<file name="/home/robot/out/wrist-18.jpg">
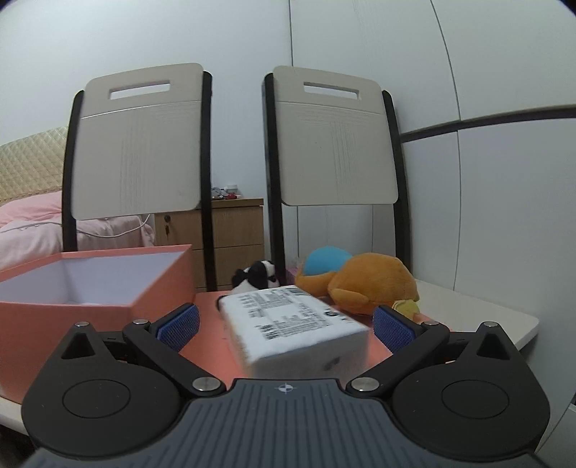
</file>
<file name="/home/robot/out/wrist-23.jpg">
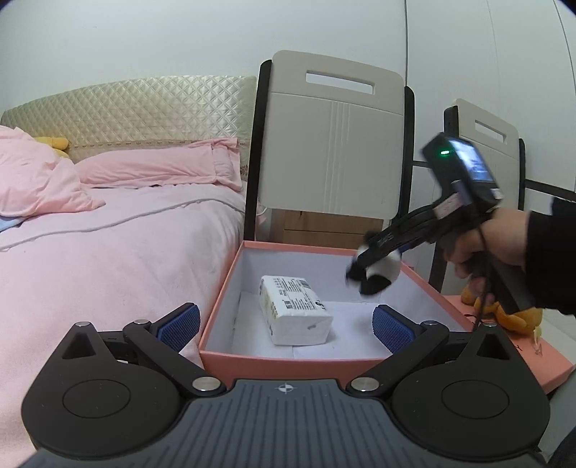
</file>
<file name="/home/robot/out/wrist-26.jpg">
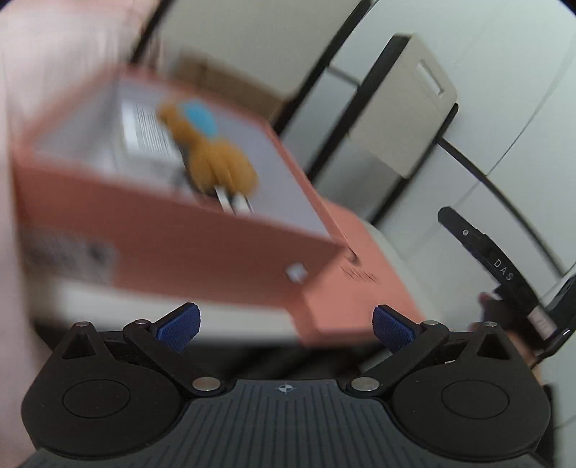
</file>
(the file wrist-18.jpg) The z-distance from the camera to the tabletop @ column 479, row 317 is 34.6 cm.
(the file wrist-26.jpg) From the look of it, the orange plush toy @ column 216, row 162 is 29.8 cm from the camera.
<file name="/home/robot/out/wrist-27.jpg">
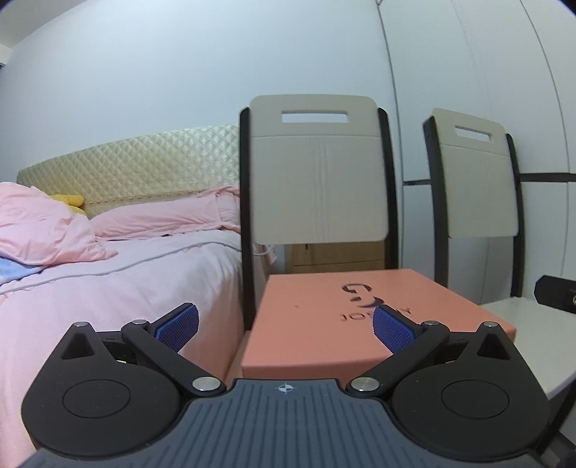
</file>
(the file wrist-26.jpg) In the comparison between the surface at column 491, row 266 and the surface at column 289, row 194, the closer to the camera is the surface at column 491, row 266.
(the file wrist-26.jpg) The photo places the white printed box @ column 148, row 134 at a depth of 29.6 cm.
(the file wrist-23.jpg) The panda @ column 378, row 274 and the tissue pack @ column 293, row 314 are 13.9 cm apart.
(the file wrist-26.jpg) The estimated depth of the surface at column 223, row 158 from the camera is 30.1 cm.
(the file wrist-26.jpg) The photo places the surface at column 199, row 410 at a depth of 5.0 cm.
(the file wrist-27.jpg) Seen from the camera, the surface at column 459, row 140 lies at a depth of 54.5 cm.
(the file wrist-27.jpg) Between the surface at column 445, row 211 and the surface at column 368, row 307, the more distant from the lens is the surface at column 445, row 211.
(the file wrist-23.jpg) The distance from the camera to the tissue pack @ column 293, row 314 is 36.6 cm.
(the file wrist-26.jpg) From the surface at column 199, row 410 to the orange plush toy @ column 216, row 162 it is 28.7 cm.
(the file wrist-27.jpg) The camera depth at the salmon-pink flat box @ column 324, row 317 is 31.6 cm.
